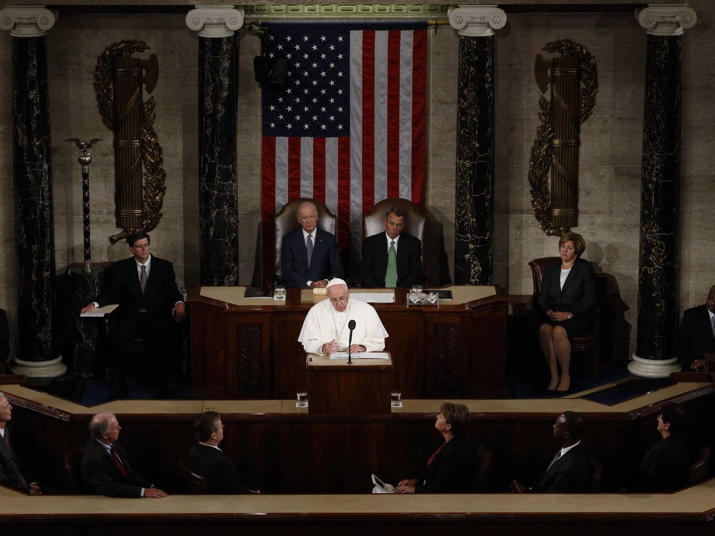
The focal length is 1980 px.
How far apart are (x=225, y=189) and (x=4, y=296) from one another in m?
2.92

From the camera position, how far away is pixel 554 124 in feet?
72.3

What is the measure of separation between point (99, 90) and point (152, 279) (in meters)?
2.76

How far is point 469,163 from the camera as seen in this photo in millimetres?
20999

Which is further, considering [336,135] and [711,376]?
[336,135]

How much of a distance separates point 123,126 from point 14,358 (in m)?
2.82

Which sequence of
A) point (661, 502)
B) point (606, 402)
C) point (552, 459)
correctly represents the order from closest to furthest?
point (661, 502)
point (552, 459)
point (606, 402)

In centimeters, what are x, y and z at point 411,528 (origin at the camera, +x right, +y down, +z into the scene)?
(31, 148, 1122)

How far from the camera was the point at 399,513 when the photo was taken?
1116cm

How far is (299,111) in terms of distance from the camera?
72.5ft

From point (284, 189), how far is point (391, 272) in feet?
7.11

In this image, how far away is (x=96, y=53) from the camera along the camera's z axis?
2185 cm

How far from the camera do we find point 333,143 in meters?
22.3

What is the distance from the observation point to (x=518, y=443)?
561 inches

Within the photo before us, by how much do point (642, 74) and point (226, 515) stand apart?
12.0 metres

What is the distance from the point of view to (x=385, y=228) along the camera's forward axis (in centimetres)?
2155

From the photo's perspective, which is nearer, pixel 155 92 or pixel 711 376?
pixel 711 376

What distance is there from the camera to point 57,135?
2199cm

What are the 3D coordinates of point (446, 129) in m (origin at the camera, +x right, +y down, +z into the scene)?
(1.00, -1.57, 22.41)

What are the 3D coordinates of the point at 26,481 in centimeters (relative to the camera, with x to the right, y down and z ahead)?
(-227, 146, 1357)

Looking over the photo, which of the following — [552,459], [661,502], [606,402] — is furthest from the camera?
[606,402]

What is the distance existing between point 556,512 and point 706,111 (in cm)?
1123
